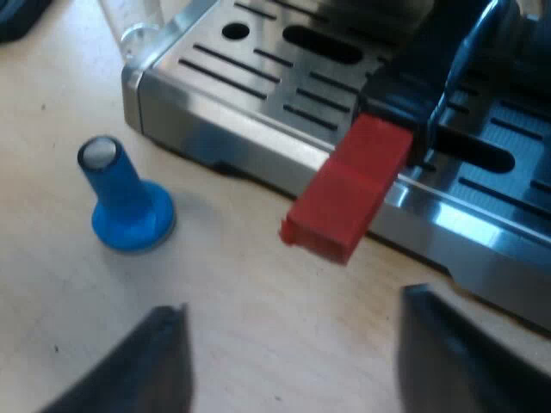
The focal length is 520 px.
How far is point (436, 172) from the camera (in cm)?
28.6
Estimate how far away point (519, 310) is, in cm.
28.0
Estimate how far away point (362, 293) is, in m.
0.312
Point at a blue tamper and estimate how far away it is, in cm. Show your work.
Location: (125, 202)
Edges: (78, 158), (159, 242)
Size in pixels = sqrt((159 - 78)^2 + (242 - 158)^2) = 117 px
Actual size: about 7.2 cm
Depth = focal length * actual size / size in pixels = 520 * 7.2 / 117 = 32.0 cm
